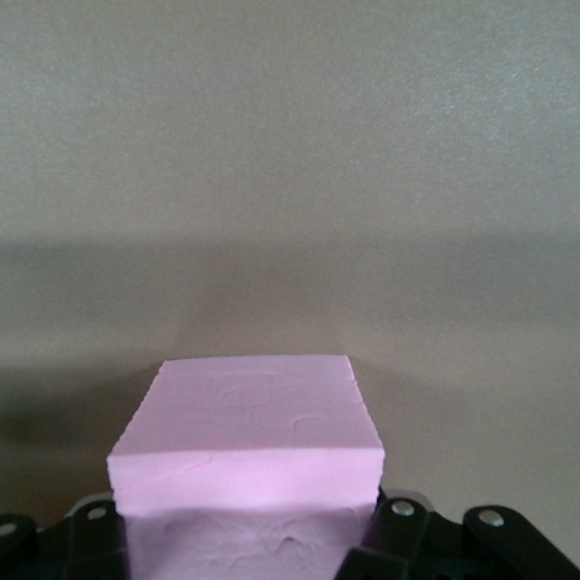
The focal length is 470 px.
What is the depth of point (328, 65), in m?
0.142
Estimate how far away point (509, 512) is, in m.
0.106
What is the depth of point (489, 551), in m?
0.098
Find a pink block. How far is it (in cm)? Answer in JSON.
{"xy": [244, 464], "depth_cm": 10.2}
